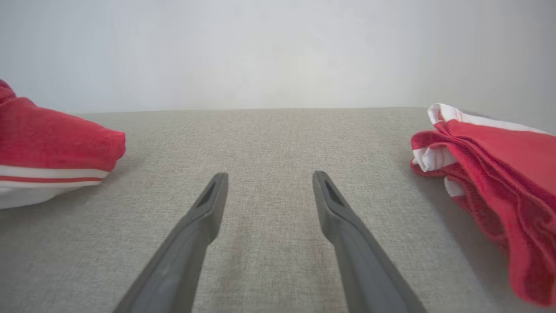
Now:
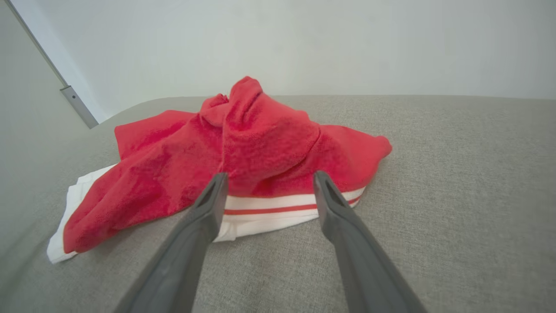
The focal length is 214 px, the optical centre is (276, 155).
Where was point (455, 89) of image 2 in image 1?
[306, 101]
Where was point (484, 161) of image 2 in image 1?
[272, 167]
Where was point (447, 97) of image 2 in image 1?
[280, 110]
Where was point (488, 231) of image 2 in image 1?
[245, 233]
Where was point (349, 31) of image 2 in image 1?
[207, 48]
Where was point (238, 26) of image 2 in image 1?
[90, 37]
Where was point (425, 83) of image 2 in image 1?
[281, 96]
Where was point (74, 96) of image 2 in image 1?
out of view
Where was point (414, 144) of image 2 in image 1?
[222, 158]
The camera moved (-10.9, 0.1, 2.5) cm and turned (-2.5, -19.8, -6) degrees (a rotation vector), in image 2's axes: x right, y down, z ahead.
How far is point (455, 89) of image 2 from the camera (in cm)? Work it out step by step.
Same point in image 1: (306, 101)
Lens distortion: too large to triangulate
Estimated depth ~ 41.0 cm
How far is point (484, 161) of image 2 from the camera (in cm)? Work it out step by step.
Same point in image 1: (272, 167)
Lens distortion: too large to triangulate
Estimated depth ~ 17.3 cm
